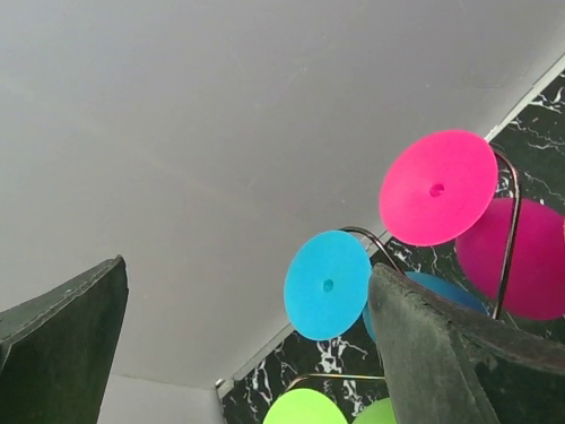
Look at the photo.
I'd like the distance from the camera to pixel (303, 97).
Roughly 553 millimeters
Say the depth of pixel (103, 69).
Roughly 459 millimeters
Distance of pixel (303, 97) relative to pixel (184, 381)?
Roughly 570 millimeters
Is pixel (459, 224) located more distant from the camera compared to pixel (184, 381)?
Nope
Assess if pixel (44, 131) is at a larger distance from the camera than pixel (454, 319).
Yep
